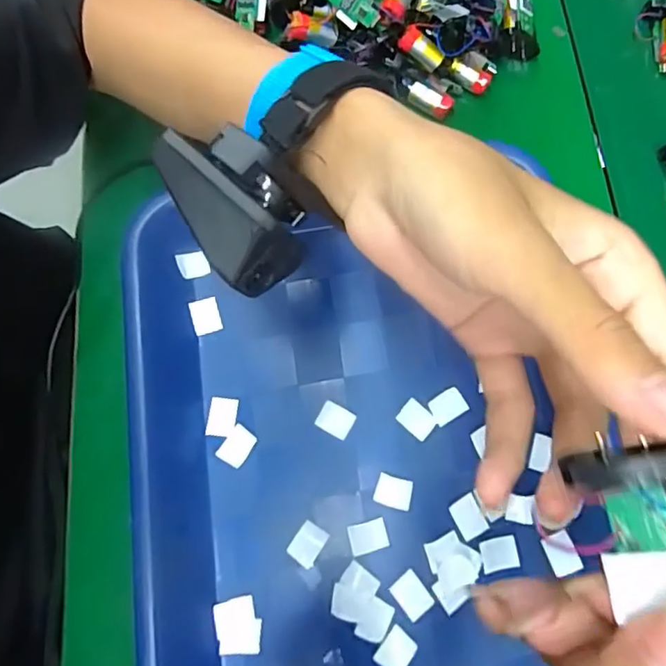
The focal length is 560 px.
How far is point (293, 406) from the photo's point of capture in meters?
0.34

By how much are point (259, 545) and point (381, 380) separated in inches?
4.25

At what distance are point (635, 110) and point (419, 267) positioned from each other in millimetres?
280

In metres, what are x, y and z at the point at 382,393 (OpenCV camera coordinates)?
(0.030, 0.032, 0.334)

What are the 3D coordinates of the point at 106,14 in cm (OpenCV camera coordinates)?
(-11.3, -16.0, 26.5)

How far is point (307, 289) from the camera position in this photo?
1.129 ft

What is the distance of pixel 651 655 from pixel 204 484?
241mm

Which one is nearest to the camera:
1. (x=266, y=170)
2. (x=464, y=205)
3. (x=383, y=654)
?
(x=464, y=205)

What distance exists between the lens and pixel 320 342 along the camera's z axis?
13.48 inches

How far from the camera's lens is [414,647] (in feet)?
1.04

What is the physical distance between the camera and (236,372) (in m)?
0.34

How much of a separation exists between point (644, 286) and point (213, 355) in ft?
0.81

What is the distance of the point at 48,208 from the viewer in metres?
0.41

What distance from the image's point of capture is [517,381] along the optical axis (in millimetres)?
201

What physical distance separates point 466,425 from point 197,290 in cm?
17.8

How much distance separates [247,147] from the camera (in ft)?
0.62

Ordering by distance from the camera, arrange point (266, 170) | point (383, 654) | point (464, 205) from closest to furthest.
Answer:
point (464, 205)
point (266, 170)
point (383, 654)

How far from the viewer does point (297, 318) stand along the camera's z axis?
1.131 feet

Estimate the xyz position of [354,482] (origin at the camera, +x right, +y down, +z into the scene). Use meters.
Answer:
(0.014, 0.079, 0.328)

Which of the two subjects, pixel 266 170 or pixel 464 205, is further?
pixel 266 170

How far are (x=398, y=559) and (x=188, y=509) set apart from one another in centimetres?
11.6

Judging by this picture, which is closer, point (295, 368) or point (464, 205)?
point (464, 205)

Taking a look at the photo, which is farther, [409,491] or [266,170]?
[409,491]
